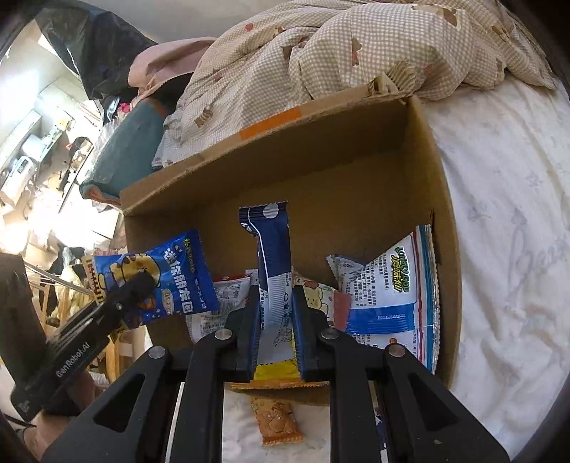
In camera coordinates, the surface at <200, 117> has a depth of 0.49 m.
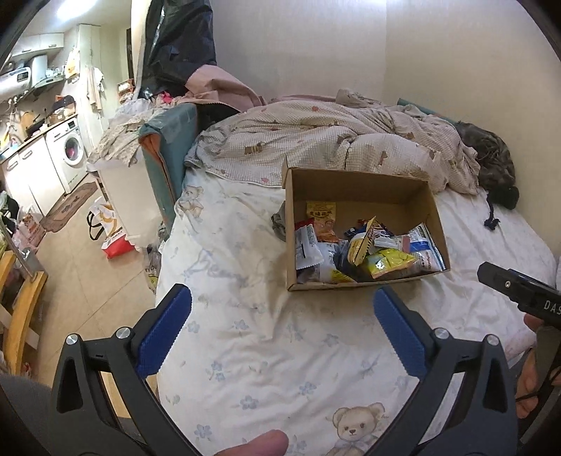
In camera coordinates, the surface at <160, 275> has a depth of 0.38 m.
